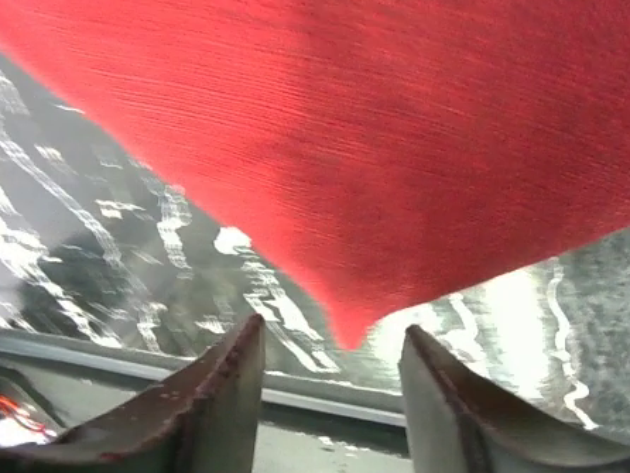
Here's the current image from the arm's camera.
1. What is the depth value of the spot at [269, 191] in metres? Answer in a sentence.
The depth of the spot at [269, 191] is 0.153 m.
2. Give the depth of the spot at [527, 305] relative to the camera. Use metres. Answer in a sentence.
Looking through the camera, the spot at [527, 305] is about 0.146 m away.
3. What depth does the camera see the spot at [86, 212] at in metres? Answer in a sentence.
The z-distance from the camera to the spot at [86, 212] is 0.227 m.
